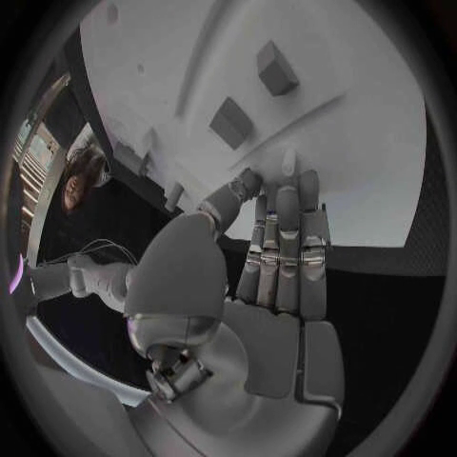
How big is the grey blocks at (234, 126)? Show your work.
Physical span ≈ 2.2 cm
Edges: (218, 110), (247, 139)
Span in the image = √((247 - 218)² + (139 - 110)²) = 41 px
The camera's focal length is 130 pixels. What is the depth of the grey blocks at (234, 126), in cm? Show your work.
Depth = focal length × physical span / span in the image = 130 × 2.2 / 41 = 7.0 cm
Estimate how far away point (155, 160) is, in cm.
18.3
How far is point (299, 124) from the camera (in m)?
0.067
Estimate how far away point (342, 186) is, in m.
0.084
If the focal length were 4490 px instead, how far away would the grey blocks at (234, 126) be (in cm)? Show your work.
Depth = focal length × physical span / span in the image = 4490 × 2.2 / 41 = 240.9 cm
